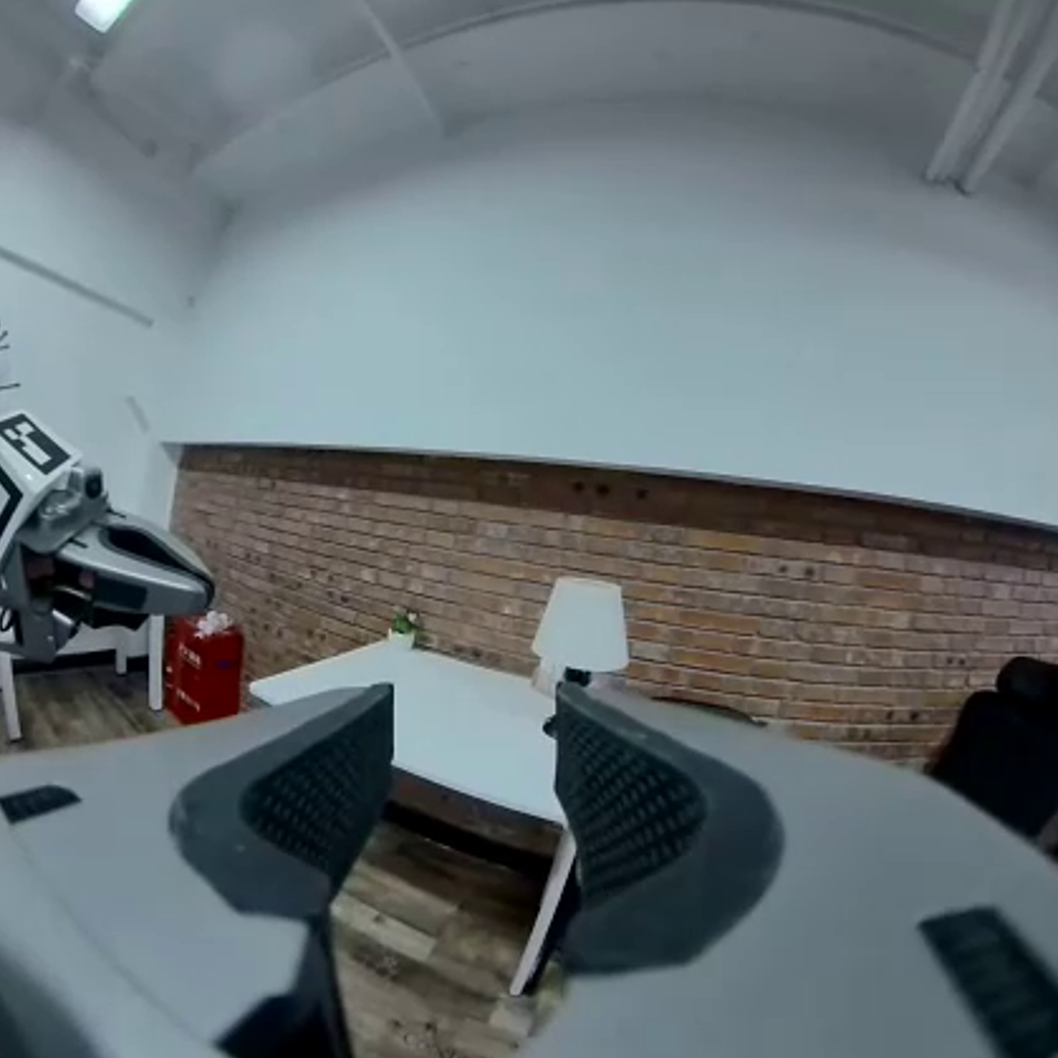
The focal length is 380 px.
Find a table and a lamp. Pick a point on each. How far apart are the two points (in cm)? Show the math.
Table: at (405, 718), depth ≈ 79.0 cm
Lamp: at (576, 627), depth ≈ 75.3 cm
Offset in the image plane ≈ 43.8 cm
Depth offset = 79.0 - 75.3 = 3.7 cm
Straight-line distance = sqrt(offset in the image plane^2 + depth offset^2) = sqrt(43.8^2 + 3.7^2) = 44.0 cm
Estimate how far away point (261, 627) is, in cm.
155.4
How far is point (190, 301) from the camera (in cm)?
196.0
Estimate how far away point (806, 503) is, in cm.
91.9
